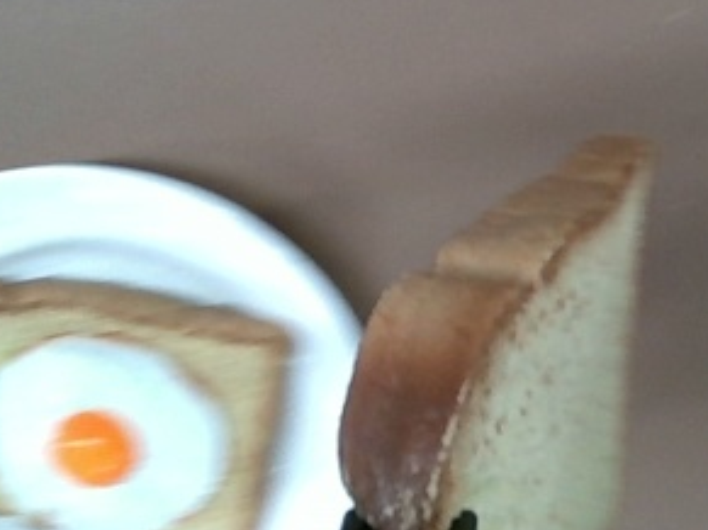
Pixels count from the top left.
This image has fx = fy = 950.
Work out how far point <161, 433> is from the camera's viewpoint.
Options: 76.9 cm | 37.9 cm
Answer: 37.9 cm
Point <587, 489>: less than 46 cm from camera?
Options: Yes | No
Answer: Yes
Camera-to-point <473, 61> range?
Options: 17.0 cm | 36.3 cm
Answer: 36.3 cm
Which is at a greater distance from the camera, point <79, 120> or point <439, 344>?
Options: point <439, 344> | point <79, 120>
Answer: point <79, 120>
From point <439, 344>, how far is point <8, 13>?
Options: 17.0 cm | 27.0 cm
Answer: 27.0 cm
I'm checking: point <18, 487> further than 20 cm from the camera?
Options: Yes | No
Answer: Yes
